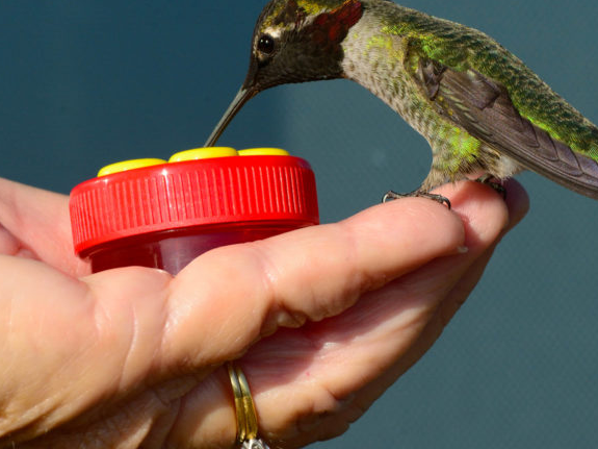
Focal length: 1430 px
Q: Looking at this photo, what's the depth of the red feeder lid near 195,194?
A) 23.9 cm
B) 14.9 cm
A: A
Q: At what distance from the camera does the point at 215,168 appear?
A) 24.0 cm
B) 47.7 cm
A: A
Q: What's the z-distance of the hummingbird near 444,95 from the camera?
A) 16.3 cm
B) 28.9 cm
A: B
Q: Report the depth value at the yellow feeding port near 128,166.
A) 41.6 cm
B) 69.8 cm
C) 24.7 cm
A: C
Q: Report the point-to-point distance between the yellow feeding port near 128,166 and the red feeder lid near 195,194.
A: 1.6 cm
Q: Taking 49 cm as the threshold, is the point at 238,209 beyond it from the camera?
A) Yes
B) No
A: B
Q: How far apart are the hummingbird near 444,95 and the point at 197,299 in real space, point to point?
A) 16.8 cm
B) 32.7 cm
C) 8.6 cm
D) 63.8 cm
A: C
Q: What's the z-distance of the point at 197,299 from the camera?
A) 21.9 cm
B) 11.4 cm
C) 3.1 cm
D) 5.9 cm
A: A
